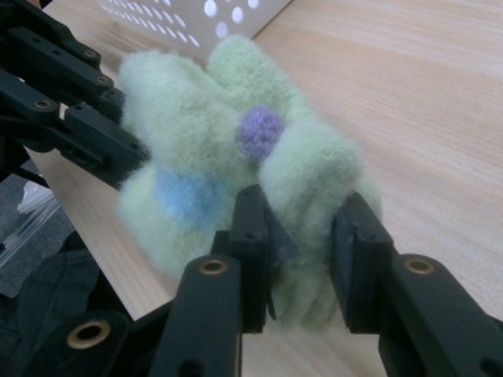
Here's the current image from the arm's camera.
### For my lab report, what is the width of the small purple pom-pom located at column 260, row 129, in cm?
Around 1.1 centimeters

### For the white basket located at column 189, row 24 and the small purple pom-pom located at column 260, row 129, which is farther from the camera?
The white basket

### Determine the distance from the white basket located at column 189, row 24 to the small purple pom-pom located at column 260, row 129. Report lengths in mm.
Around 149 millimeters

